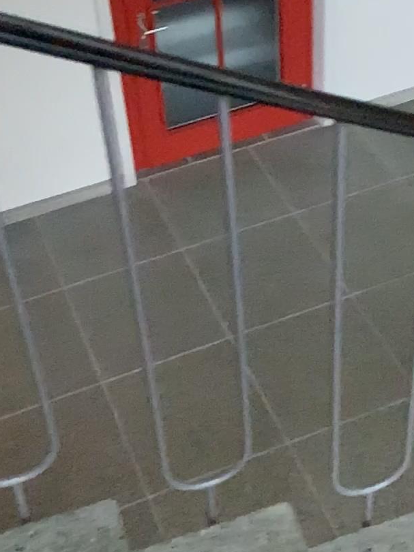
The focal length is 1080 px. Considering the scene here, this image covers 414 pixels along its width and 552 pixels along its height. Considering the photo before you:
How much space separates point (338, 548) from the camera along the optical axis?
1.89 m

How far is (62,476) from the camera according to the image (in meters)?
4.96

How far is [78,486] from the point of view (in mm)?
4912

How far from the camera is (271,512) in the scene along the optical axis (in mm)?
1901

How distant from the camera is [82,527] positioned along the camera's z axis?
170 centimetres

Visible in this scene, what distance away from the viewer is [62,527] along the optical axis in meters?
1.69
